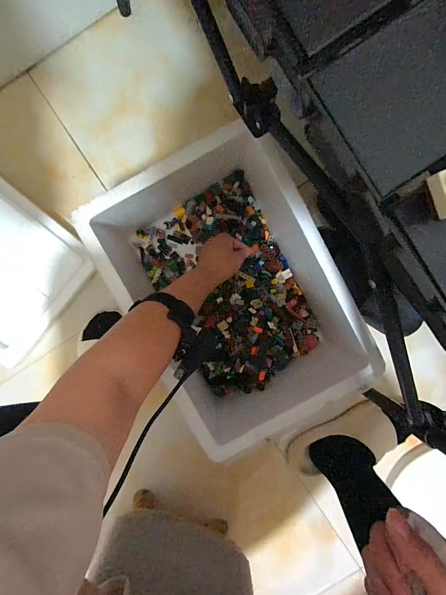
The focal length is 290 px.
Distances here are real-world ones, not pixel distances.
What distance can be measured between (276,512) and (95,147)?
876 millimetres

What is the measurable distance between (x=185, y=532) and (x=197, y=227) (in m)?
0.571

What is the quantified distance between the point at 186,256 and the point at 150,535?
1.653ft

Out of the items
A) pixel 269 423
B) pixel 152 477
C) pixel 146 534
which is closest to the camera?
pixel 269 423

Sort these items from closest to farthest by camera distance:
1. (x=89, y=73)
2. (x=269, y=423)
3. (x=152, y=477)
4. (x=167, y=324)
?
(x=167, y=324) < (x=269, y=423) < (x=89, y=73) < (x=152, y=477)

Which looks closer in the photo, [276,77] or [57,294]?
[276,77]

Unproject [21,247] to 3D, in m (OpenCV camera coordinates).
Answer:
(-0.390, -0.096, 0.554)

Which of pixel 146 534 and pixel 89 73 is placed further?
pixel 89 73

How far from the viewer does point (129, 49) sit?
0.528 meters

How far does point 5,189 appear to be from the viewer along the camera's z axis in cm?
55.3

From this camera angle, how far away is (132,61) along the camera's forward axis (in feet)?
1.750

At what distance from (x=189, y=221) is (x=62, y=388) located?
392mm

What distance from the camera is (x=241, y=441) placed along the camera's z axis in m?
0.419

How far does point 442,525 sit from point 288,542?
299 mm

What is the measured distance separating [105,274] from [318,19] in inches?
13.52

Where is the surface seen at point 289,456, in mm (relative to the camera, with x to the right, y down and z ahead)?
(143, 342, 615)

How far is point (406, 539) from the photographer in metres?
0.211

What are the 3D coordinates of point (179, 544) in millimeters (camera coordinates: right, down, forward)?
(-77, 435, 505)

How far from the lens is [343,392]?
0.415 m

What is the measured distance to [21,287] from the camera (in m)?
0.567

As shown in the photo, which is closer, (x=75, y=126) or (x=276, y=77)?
(x=276, y=77)

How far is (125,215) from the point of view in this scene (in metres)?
0.432

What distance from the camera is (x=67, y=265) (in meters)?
0.574
